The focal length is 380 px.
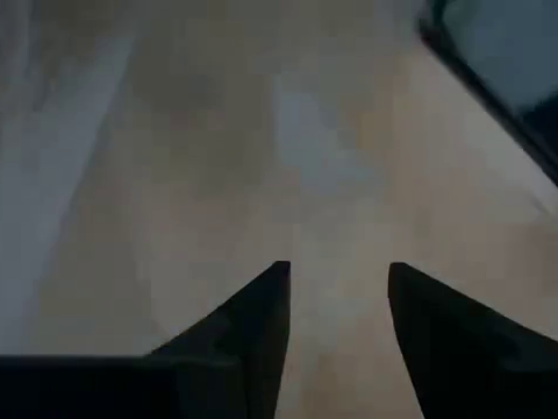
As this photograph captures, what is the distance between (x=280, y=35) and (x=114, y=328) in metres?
0.224

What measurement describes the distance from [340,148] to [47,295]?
16.8cm

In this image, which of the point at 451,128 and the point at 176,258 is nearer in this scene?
the point at 176,258

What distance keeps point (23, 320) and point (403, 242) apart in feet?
0.590

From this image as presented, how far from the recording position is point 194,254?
18.5 centimetres

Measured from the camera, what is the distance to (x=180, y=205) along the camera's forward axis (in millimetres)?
198

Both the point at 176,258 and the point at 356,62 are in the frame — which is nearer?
the point at 176,258

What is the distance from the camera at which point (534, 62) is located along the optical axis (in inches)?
11.72

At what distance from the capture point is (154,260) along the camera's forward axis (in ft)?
0.594

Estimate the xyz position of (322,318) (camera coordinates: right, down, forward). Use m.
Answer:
(0.021, 0.051, 0.174)

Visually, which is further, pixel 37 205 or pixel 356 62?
pixel 356 62

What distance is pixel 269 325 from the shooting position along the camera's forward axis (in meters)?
0.073

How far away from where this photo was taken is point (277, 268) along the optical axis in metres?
0.101

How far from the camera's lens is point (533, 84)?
0.926ft

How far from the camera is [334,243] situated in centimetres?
19.5

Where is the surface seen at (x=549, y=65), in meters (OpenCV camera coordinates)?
(0.225, -0.120, 0.297)

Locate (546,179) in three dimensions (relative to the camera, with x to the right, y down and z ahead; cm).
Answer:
(17.5, -1.9, 23.3)

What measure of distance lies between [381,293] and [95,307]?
131mm

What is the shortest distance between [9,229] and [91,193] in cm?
3.8

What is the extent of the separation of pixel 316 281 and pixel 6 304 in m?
0.135

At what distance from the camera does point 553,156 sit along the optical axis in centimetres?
24.4

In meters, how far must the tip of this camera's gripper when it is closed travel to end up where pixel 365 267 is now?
0.086

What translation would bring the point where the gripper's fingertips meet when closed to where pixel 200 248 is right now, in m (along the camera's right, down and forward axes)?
(-0.055, -0.001, 0.078)

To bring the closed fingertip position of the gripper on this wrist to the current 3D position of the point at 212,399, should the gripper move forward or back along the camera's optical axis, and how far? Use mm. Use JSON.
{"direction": "back", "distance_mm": 64}

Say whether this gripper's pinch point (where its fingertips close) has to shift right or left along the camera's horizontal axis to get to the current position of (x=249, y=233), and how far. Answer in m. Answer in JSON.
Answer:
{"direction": "left", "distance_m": 0.032}
